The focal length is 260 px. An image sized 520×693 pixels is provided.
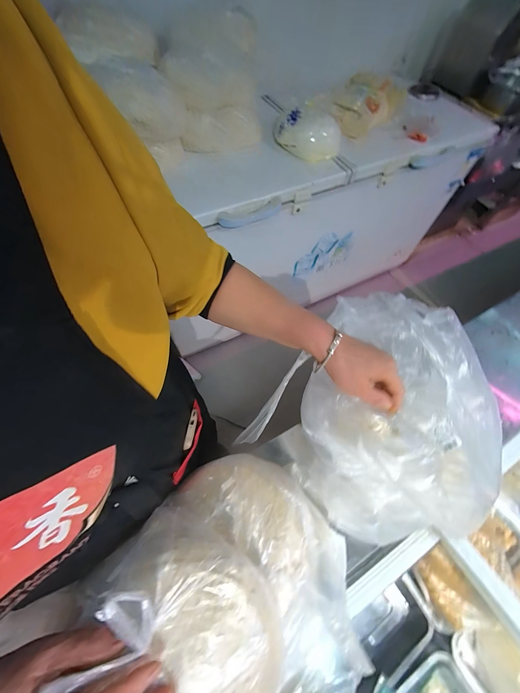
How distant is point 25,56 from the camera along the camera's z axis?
117 mm

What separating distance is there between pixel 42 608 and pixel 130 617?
14.9cm

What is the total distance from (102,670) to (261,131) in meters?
1.06

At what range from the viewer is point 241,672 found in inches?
9.16

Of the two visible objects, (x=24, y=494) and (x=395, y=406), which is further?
(x=395, y=406)

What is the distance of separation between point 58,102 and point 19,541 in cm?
24.1

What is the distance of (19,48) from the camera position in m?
0.12

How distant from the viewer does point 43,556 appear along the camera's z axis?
171 millimetres

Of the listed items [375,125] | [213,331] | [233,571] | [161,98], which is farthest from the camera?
[213,331]

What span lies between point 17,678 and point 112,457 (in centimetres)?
19.2

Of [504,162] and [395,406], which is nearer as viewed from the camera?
[395,406]

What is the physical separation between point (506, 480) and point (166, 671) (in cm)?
73.6

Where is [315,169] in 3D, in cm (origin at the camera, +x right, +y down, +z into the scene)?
(16.8, -53.7, 78.1)

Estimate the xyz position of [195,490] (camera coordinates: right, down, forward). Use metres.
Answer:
(-0.087, 0.195, 0.350)

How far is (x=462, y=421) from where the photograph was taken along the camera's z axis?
368 mm

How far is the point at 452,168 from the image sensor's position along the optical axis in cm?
103.7

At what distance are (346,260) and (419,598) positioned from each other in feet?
3.62

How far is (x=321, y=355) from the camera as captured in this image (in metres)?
0.32

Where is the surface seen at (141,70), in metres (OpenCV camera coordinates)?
(-0.314, -0.732, 0.684)

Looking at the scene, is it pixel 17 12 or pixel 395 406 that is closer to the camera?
pixel 17 12

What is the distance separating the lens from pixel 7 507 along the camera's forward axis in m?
0.14

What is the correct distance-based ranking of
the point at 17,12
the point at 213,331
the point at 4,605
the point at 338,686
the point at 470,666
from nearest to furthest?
1. the point at 17,12
2. the point at 4,605
3. the point at 338,686
4. the point at 470,666
5. the point at 213,331

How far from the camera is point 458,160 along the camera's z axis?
3.370 ft
